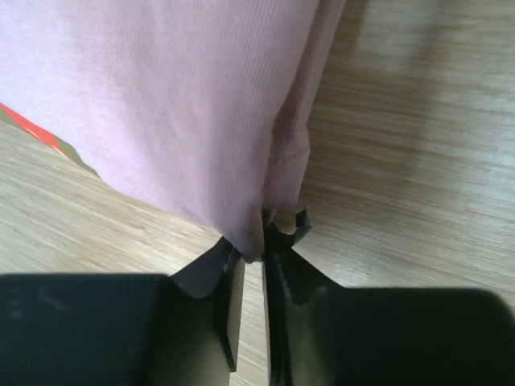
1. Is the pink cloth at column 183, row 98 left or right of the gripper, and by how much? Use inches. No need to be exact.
Left 1 inch.
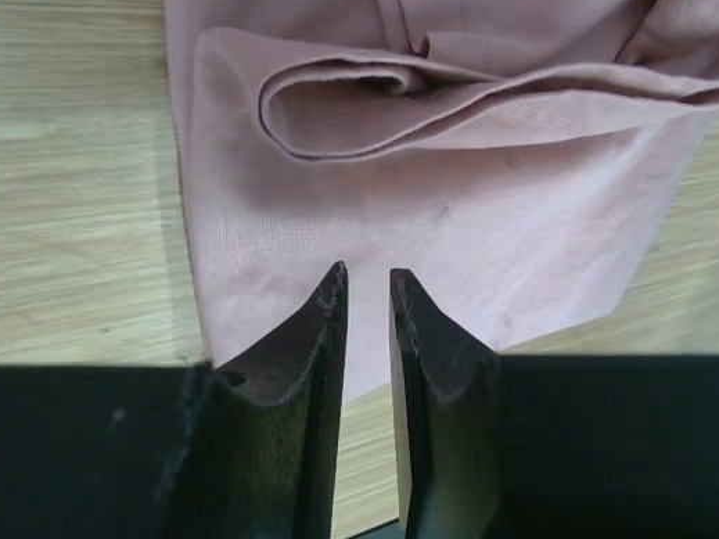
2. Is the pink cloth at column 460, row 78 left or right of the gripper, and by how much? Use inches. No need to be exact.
Right 1 inch.
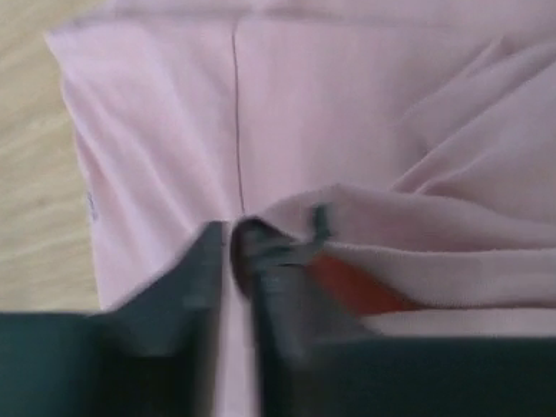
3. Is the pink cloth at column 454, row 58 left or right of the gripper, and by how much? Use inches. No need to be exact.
Right 3 inches.
